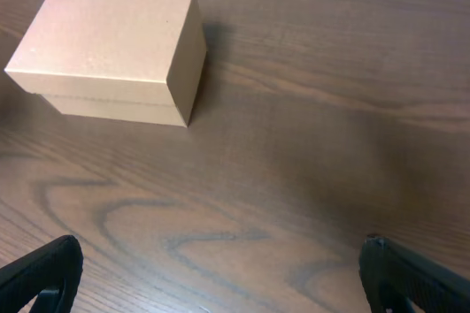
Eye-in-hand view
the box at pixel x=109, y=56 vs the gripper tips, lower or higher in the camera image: higher
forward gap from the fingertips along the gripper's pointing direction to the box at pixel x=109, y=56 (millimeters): 248
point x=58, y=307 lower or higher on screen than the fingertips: lower
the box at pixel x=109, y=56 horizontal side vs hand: left
